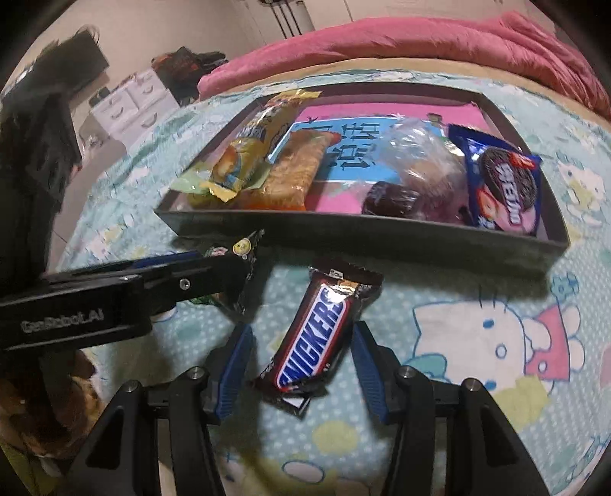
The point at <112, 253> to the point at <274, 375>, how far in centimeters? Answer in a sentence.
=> The estimated distance from the point at <274, 375> to the point at <112, 253> is 28 cm.
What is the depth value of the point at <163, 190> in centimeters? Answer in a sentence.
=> Relative to the camera, the point at <163, 190> sits at a depth of 28 cm.
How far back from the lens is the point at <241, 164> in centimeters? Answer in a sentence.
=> Along the camera's viewing axis, the point at <241, 164> is 14 cm out.
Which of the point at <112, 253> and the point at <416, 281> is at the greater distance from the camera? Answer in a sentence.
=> Comparing the point at <112, 253> with the point at <416, 281>, the object at greater depth is the point at <112, 253>.
